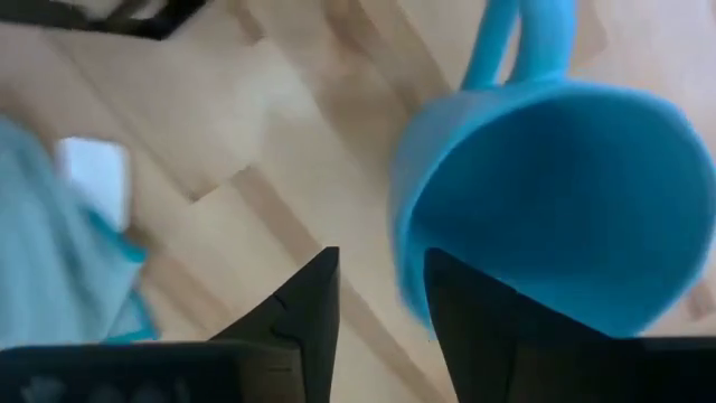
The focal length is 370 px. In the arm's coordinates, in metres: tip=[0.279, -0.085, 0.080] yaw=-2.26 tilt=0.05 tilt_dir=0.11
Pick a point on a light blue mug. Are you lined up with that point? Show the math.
Light blue mug: pixel (553, 180)
Spot straight below the gripper: (382, 181)
Error right in the picture ≈ 0.074 m
Error up in the picture ≈ 0.011 m
Picture right, in the arm's axes = (cos(yaw), sin(yaw)) = (cos(-2.26), sin(-2.26)) = (-0.636, -0.772)
Picture up, in the arm's axes = (-sin(yaw), cos(yaw)) = (0.772, -0.636)
Move = error right × picture right + error up × picture up = 0.074 × (-0.636, -0.772) + 0.011 × (0.772, -0.636) = (-0.039, -0.064) m
New position = tip + move = (0.279, -0.085) + (-0.039, -0.064) = (0.240, -0.149) m
Distance to move = √((-0.039)² + (-0.064)²) = 0.075 m
Lined up (within 0.02 m)? 0.075 ≥ 0.02, so no
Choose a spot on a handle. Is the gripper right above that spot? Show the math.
Handle: pixel (540, 31)
Spot straight below the gripper: (382, 181)
Error right in the picture ≈ 0.040 m
Error up in the picture ≈ 0.065 m
Picture right, in the arm's axes = (cos(yaw), sin(yaw)) = (cos(-2.26), sin(-2.26)) = (-0.636, -0.772)
Picture up, in the arm's axes = (-sin(yaw), cos(yaw)) = (0.772, -0.636)
Move = error right × picture right + error up × picture up = 0.040 × (-0.636, -0.772) + 0.065 × (0.772, -0.636) = (0.025, -0.072) m
New position = tip + move = (0.279, -0.085) + (0.025, -0.072) = (0.304, -0.157) m
Distance to move = √(0.025² + (-0.072)²) = 0.076 m
Lined up (within 0.02 m)? 0.076 ≥ 0.02, so no
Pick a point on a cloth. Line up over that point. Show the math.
Cloth: pixel (71, 263)
Spot straight below the gripper: (382, 181)
Error right in the picture ≈ -0.164 m
Error up in the picture ≈ -0.042 m
Picture right, in the arm's axes = (cos(yaw), sin(yaw)) = (cos(-2.26), sin(-2.26)) = (-0.636, -0.772)
Picture up, in the arm's axes = (-sin(yaw), cos(yaw)) = (0.772, -0.636)
Move = error right × picture right + error up × picture up = -0.164 × (-0.636, -0.772) + (-0.042) × (0.772, -0.636) = (0.072, 0.153) m
New position = tip + move = (0.279, -0.085) + (0.072, 0.153) = (0.351, 0.068) m
Distance to move = √(0.072² + 0.153²) = 0.169 m
Lined up before moving (within 0.02 m)? 0.169 ≥ 0.02, so no
